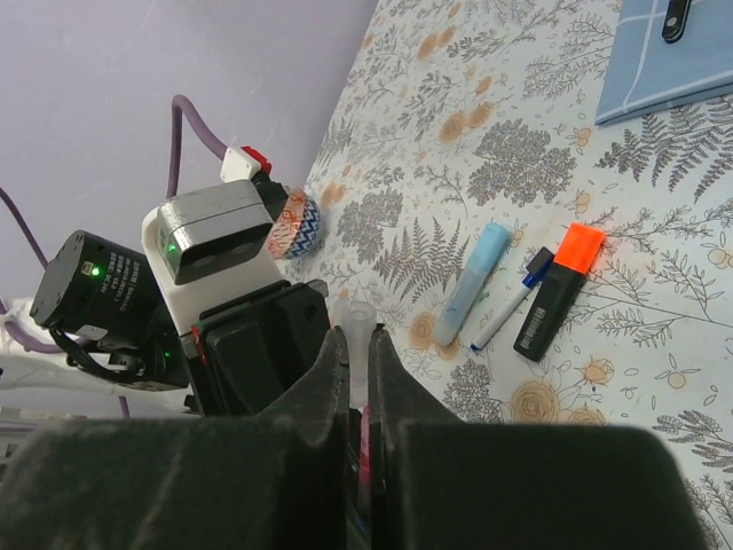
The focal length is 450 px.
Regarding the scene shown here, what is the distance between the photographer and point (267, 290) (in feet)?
0.747

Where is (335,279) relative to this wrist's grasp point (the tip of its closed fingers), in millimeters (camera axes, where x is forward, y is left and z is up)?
(487, 44, 21)

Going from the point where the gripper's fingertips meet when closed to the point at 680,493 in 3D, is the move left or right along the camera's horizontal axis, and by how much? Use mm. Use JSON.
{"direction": "right", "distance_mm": 24}

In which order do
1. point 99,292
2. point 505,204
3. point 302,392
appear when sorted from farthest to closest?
point 505,204, point 99,292, point 302,392

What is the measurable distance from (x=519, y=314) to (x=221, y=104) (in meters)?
0.646

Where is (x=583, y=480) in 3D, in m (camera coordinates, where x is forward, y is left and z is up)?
(0.032, -0.016, -0.014)

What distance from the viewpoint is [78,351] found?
0.932ft

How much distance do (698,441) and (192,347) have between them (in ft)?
0.886

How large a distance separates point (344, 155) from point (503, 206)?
38.7cm

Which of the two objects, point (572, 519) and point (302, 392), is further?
point (302, 392)

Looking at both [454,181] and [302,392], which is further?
[454,181]

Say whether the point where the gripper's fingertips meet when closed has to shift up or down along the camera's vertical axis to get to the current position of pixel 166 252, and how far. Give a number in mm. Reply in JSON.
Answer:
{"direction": "up", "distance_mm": 31}

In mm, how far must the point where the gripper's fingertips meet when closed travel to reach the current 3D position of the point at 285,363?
90

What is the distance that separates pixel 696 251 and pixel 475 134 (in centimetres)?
26.1

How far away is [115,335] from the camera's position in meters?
0.251

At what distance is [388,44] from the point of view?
72.4cm

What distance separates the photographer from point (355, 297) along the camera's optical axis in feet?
1.887

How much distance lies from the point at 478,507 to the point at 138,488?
2.4 centimetres

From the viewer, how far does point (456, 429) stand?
3.4 cm

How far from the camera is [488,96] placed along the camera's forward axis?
1.566 ft

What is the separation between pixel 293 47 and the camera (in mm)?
804

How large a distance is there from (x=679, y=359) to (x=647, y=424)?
0.141 feet

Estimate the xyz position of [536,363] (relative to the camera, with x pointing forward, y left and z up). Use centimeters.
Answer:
(33.8, -12.8, -6.3)

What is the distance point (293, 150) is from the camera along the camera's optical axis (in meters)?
0.852

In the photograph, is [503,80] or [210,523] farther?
[503,80]

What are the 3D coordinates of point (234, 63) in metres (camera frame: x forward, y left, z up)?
(0.765, 0.227, 0.371)

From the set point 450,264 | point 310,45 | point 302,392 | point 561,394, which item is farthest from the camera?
point 310,45
